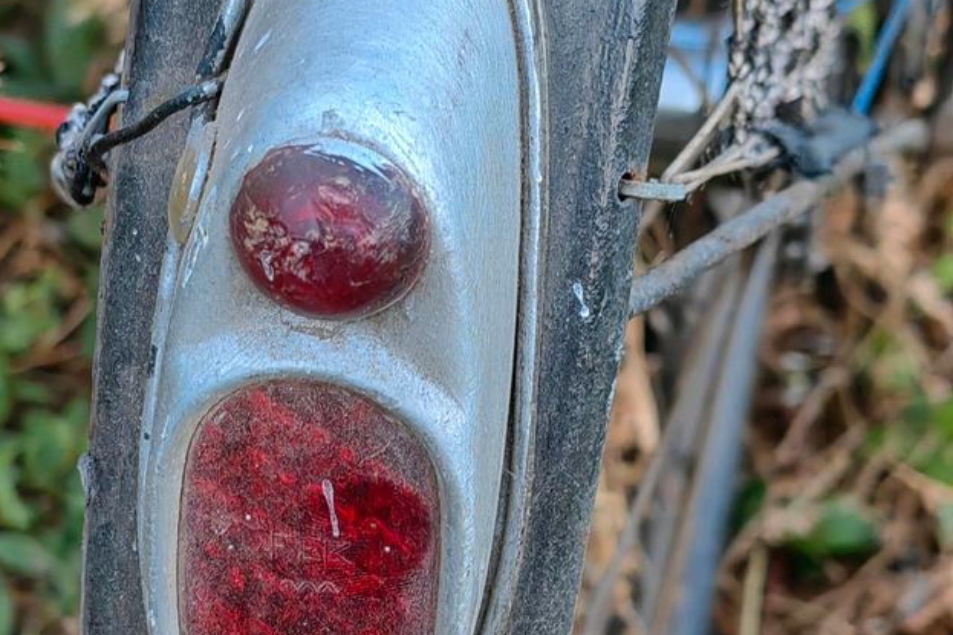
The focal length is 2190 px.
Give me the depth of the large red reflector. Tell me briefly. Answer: Maybe 26.8 centimeters.
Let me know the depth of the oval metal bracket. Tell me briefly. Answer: That's 26.1 centimeters.
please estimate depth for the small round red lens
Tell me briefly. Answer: Roughly 24.7 centimeters.
